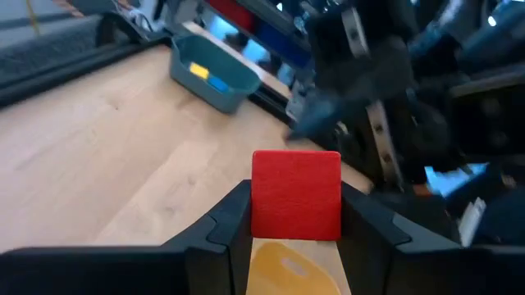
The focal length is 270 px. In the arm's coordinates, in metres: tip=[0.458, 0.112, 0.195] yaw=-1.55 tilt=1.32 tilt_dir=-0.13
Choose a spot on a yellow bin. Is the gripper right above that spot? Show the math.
Yellow bin: at (287, 266)
Going straight down, the gripper lands: below the image
Gap right in the image ≈ 0.103 m
Gap up in the image ≈ 0.073 m
Image right, in the arm's axes = (cos(yaw), sin(yaw)) = (cos(-1.55), sin(-1.55)) = (0.021, -1.000)
Image up, in the arm's axes = (-sin(yaw), cos(yaw)) = (1.000, 0.021)
Move = gap right × image right + gap up × image up = 0.103 × (0.021, -1.000) + 0.073 × (1.000, 0.021) = (0.075, -0.101) m
Goal = tip + move = (0.458, 0.112) + (0.075, -0.101) = (0.533, 0.011) m
Length of the move = √(0.075² + (-0.101)²) = 0.126 m
Lined up (within 0.02 m)? 0.126 ≥ 0.02, so no
